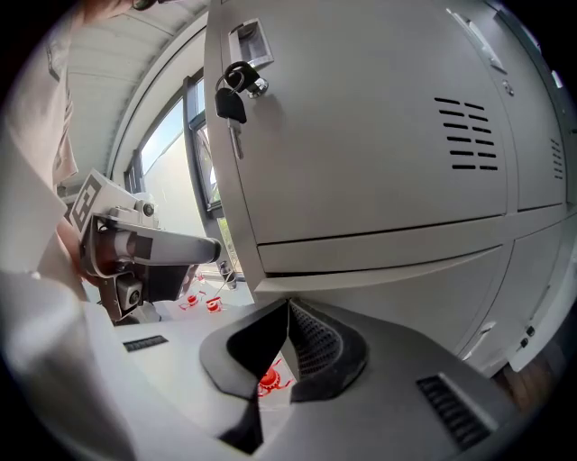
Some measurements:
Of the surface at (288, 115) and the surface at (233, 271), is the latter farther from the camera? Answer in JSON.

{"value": true}

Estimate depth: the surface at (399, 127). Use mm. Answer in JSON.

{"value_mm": 66}

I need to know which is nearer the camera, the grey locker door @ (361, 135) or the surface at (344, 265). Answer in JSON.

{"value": "grey locker door @ (361, 135)"}

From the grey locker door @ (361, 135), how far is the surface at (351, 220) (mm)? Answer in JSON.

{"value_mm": 62}

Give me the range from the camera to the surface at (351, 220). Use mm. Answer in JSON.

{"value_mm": 96}

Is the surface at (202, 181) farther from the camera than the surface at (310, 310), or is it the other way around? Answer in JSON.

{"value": "surface at (202, 181)"}

